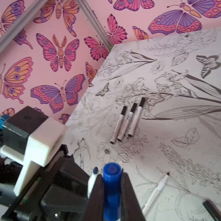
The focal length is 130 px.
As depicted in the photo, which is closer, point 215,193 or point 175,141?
point 215,193

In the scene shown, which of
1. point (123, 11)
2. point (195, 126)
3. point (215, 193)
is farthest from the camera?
point (123, 11)

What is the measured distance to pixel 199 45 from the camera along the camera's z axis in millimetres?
445

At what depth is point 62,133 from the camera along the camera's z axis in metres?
0.130

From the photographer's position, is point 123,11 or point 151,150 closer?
point 151,150

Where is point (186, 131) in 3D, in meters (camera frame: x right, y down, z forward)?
(0.196, 0.050, 0.346)

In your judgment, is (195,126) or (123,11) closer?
(195,126)

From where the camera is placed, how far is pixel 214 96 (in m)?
0.345

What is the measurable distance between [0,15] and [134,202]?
0.721 metres

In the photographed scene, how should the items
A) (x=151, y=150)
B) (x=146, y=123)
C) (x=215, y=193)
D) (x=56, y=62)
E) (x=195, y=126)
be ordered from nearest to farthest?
(x=215, y=193), (x=195, y=126), (x=151, y=150), (x=146, y=123), (x=56, y=62)

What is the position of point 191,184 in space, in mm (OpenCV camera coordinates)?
(174, 148, 292)

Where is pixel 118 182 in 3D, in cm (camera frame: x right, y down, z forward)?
(0.5, 4.2, 8.5)

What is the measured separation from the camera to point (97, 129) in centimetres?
53.6

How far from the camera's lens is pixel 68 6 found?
64.6 centimetres

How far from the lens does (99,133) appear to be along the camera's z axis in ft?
1.700

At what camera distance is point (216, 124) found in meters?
0.315

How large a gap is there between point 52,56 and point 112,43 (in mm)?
378

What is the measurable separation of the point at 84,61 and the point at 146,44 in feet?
1.151

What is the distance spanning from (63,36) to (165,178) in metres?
0.706

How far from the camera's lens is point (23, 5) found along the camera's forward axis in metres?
0.535

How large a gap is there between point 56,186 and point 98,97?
1.631 ft

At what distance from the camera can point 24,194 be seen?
0.148 m

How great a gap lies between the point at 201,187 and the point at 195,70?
12.06 inches
